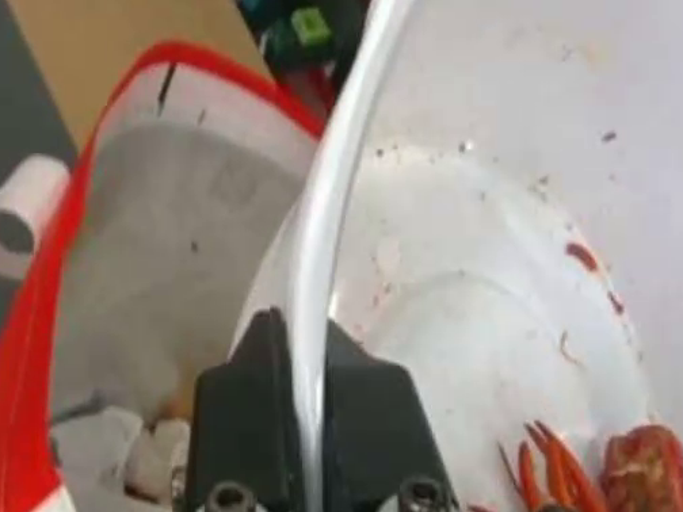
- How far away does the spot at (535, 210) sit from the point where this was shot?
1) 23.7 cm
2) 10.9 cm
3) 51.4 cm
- 1)
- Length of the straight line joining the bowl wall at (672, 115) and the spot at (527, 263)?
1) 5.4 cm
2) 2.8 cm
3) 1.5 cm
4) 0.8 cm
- 1)
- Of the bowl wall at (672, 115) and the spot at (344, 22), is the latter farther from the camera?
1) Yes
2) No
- 1)
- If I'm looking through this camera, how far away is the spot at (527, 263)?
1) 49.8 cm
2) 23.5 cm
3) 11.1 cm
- 2)
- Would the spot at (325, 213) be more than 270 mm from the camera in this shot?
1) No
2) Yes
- 1)
